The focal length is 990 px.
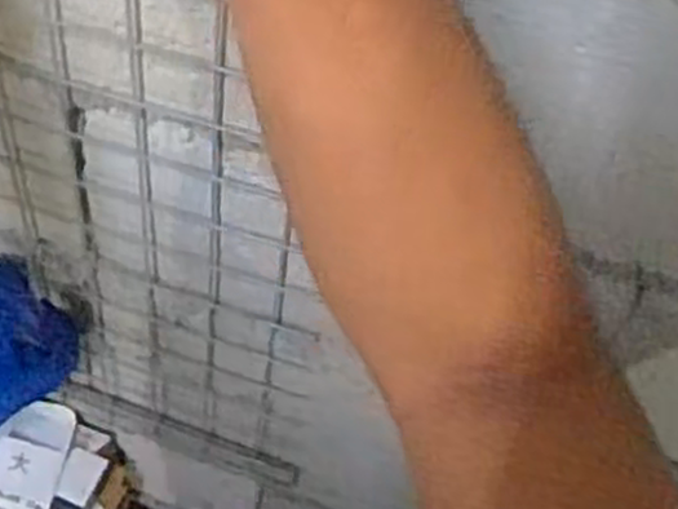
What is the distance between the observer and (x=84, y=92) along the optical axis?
651 mm

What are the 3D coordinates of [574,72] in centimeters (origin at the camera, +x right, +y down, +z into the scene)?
(11.8, -9.2, 51.2)

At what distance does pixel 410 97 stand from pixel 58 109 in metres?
0.438

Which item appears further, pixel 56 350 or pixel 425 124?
pixel 56 350

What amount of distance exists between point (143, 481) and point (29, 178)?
1.903 ft

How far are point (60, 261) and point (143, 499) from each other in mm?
508

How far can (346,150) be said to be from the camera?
0.312 meters

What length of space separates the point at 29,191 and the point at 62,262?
99 mm

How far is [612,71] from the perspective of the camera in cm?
50.6

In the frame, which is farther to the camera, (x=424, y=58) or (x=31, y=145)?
(x=31, y=145)

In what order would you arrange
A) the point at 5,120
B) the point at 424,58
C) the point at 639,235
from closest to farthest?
the point at 424,58 < the point at 639,235 < the point at 5,120

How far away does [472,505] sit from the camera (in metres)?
0.330

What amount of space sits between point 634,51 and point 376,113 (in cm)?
23.9

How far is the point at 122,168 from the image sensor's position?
0.719 meters

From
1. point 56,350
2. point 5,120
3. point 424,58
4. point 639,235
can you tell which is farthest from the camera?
point 56,350

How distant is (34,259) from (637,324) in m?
0.500

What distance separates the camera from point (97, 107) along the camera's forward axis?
664 millimetres

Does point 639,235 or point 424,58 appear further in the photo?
point 639,235

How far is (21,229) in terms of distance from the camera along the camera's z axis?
0.816 m

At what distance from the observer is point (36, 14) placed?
1.962ft

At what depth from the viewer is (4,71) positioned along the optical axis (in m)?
0.656

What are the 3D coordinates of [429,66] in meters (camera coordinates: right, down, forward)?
(0.027, -0.057, 0.299)

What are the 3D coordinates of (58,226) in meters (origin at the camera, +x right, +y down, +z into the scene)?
(-0.233, -0.023, 0.804)
